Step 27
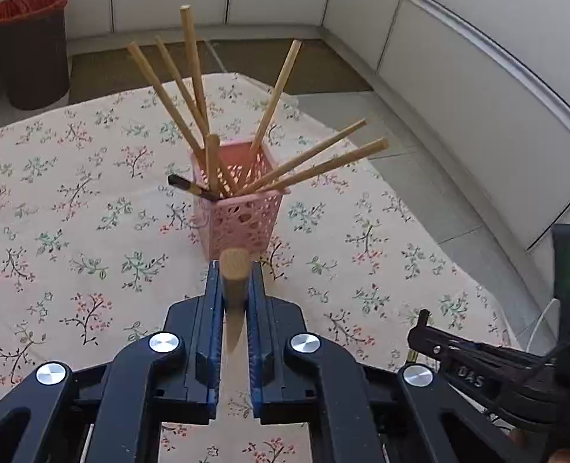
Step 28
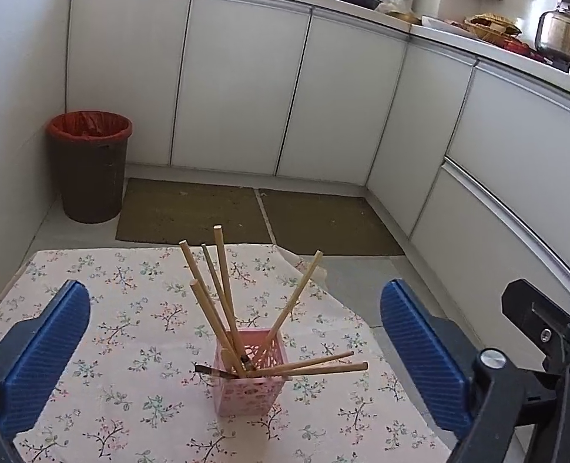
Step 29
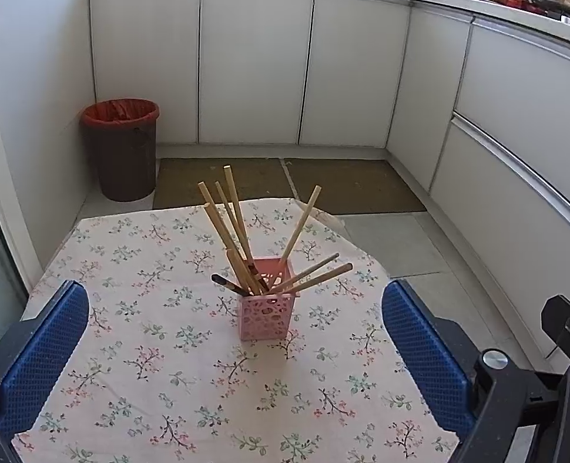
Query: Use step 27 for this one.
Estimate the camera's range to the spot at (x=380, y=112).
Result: 112.0cm.
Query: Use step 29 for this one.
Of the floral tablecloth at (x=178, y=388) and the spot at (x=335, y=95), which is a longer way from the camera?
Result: The spot at (x=335, y=95).
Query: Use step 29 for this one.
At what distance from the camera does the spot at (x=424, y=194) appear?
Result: 133.9cm.
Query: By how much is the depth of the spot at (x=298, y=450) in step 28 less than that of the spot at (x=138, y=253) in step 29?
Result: 21.4cm.
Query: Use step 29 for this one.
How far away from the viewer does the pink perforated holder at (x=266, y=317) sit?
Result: 48.1cm.
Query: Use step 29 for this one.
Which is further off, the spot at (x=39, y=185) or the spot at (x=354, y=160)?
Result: The spot at (x=354, y=160).
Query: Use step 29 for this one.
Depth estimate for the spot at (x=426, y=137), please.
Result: 123.6cm.
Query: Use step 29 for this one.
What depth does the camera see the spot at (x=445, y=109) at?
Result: 109.9cm.
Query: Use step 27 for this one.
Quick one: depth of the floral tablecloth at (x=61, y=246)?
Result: 34.5cm.
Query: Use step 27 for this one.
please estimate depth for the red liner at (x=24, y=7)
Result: 70.2cm.
